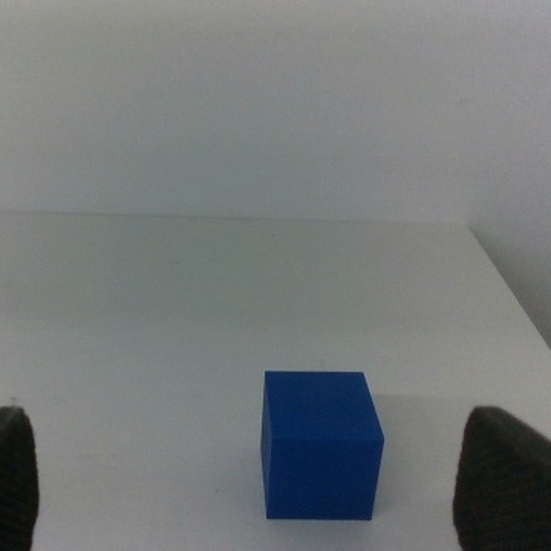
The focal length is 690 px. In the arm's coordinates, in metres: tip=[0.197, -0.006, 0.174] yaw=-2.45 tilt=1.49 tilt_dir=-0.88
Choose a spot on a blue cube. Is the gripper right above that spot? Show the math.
Blue cube: at (320, 443)
Where the gripper would land: below the image
Error right in the image ≈ 0.043 m
Error up in the image ≈ 0.152 m
Image right, in the arm's axes = (cos(yaw), sin(yaw)) = (cos(-2.45), sin(-2.45)) = (-0.770, -0.638)
Image up, in the arm's axes = (-sin(yaw), cos(yaw)) = (0.638, -0.770)
Move = error right · image right + error up · image up = 0.043 · (-0.770, -0.638) + 0.152 · (0.638, -0.770) = (0.064, -0.144) m
New position = tip + move = (0.197, -0.006) + (0.064, -0.144) = (0.261, -0.150) m
Distance to move = √(0.064² + (-0.144)²) = 0.158 m
Lined up (within 0.02 m)? 0.158 ≥ 0.02, so no
